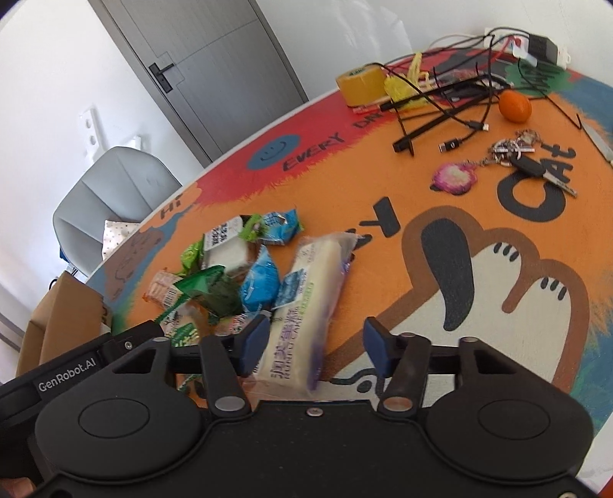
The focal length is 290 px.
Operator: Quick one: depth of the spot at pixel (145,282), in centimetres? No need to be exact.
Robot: roughly 34cm
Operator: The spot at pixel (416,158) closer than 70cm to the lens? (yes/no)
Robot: yes
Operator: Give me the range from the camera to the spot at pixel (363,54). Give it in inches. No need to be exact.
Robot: roughly 35in
